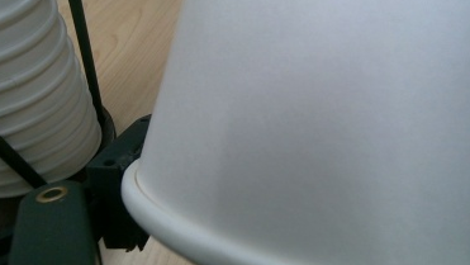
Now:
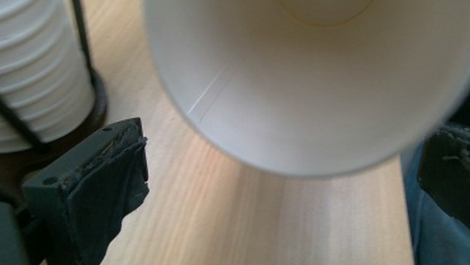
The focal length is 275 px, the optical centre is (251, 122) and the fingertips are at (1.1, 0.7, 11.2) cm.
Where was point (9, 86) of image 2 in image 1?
[10, 128]
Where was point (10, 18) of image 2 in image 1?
[12, 59]
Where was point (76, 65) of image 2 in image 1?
[83, 104]
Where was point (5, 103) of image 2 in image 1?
[6, 145]
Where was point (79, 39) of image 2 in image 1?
[85, 78]
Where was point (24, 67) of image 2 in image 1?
[27, 107]
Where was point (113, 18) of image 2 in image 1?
[125, 60]
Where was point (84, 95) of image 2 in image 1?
[92, 133]
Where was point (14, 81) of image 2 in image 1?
[16, 122]
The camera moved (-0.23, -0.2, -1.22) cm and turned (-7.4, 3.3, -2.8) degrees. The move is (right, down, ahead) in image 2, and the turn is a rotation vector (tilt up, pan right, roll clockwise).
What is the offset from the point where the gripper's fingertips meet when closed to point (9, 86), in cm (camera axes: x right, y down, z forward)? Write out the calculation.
Match in image 1: (10, 128)
Lens distortion: small
With the camera's turn undone = (10, 128) rotated by (7.4, -3.3, 2.8) degrees = (-21, 79)
Disparity in x = -21 - 9 = -30 px
Pixels from centre = -21 - 251 = -272 px
Depth = (focal length * move right - pixels from centre * move ahead) / disparity = (275 * (-0.23) - (-272) * (-1.22)) / (-30) = (-63.25 - 331.84) / (-30) = -395.09 / (-30) = 13.2 cm
Right of the camera ≈ -11.8 cm
Down from the camera ≈ -1.7 cm
Offset = (right, down, depth) - fingertips = (-11.8, -1.7, 13.2) - (1.1, 0.7, 11.2) = (-12.9, -2.4, 2.0) cm
Is that point where the fingertips would close? no
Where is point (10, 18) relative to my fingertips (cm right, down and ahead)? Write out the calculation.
Match in image 1: (12, 59)
Lens distortion: small
With the camera's turn undone = (12, 59) rotated by (7.4, -3.3, 2.8) degrees = (-24, 2)
Disparity in x = -24 - 10 = -34 px
Pixels from centre = -24 - 251 = -275 px
Depth = (focal length * move right - pixels from centre * move ahead) / disparity = (275 * (-0.23) - (-275) * (-1.22)) / (-34) = (-63.25 - 335.5) / (-34) = -398.75 / (-34) = 11.7 cm
Right of the camera ≈ -10.4 cm
Down from the camera ≈ -4.5 cm
Offset = (right, down, depth) - fingertips = (-10.4, -4.5, 11.7) - (1.1, 0.7, 11.2) = (-11.5, -5.2, 0.5) cm
Is that point where the fingertips would close? no
